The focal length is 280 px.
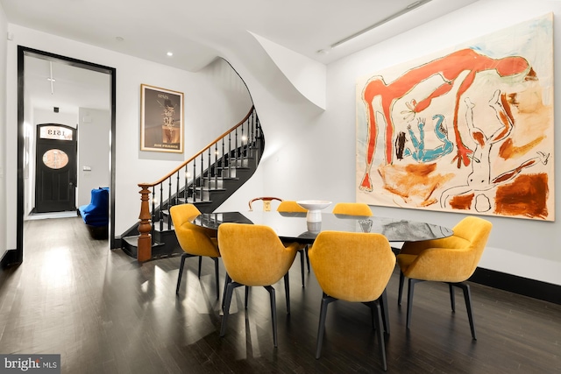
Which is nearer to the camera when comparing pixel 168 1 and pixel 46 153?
pixel 168 1

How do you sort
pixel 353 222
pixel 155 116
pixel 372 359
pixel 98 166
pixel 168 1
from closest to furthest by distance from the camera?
pixel 372 359 < pixel 353 222 < pixel 168 1 < pixel 155 116 < pixel 98 166

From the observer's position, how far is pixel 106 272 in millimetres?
3328

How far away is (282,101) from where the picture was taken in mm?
4855

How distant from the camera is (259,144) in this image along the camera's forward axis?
5895mm

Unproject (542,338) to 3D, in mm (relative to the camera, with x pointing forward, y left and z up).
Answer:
(1998, -1870, -1084)

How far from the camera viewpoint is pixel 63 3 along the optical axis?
3277 mm

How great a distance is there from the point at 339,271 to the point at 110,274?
9.51 feet

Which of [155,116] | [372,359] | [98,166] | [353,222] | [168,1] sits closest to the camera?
[372,359]

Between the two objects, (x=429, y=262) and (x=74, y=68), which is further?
(x=74, y=68)

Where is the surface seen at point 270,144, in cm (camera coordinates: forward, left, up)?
(560, 20, 84)

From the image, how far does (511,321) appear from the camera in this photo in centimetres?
225

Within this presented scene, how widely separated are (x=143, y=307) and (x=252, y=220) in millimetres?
1201

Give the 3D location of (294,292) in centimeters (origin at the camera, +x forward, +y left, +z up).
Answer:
(279, -14, -106)

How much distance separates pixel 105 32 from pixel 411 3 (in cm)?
400

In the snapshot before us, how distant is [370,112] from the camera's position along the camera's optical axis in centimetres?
397

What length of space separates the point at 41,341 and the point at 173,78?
15.1 feet

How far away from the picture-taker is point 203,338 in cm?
195

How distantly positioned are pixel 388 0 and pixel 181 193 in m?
4.43

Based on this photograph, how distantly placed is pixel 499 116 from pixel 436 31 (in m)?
1.31

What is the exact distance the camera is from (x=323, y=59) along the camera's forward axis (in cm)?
446

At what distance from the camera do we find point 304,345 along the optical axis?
1883 mm

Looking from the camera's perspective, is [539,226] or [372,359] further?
[539,226]
